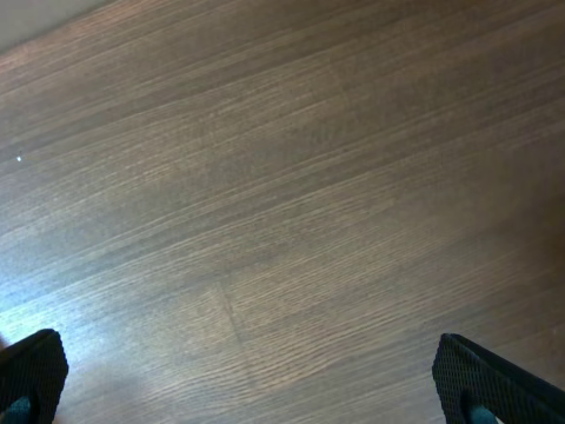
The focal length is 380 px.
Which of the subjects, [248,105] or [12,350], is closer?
[12,350]

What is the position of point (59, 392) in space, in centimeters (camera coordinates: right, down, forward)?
(-5.5, 4.5, 8.9)

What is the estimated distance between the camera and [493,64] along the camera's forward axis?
0.352 meters

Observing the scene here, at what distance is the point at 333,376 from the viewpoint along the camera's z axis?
321mm

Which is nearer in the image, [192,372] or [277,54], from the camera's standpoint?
[192,372]

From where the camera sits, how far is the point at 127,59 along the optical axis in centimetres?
34.7

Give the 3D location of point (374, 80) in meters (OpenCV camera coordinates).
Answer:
(0.082, -0.118, 0.349)

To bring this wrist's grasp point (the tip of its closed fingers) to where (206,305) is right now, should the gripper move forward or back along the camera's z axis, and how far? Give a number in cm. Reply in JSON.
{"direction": "forward", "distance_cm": 23.0}

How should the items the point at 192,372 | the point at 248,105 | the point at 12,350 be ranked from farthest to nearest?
the point at 248,105
the point at 192,372
the point at 12,350

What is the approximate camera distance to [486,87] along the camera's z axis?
35.0 centimetres

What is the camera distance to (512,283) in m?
0.331

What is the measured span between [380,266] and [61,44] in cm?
36.0

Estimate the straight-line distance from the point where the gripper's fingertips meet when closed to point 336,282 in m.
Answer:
0.242

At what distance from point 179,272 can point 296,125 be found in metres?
0.166

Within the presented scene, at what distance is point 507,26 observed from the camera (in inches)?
14.03

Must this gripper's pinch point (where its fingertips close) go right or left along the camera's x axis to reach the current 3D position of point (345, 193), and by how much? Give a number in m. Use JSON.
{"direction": "right", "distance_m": 0.062}

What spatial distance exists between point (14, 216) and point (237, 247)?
0.683ft

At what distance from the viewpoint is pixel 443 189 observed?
0.339 m

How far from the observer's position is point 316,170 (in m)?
0.339

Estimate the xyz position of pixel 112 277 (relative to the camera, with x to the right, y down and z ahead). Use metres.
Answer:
(-0.151, 0.058, 0.326)

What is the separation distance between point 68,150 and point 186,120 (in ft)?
0.371

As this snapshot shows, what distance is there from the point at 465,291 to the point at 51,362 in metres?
0.322

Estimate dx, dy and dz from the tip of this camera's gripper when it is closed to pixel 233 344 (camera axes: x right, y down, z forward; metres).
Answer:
(-0.034, 0.078, 0.227)

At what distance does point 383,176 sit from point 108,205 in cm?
24.5

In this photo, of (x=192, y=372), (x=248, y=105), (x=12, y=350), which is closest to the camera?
(x=12, y=350)

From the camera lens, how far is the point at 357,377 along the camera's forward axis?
32.1 centimetres
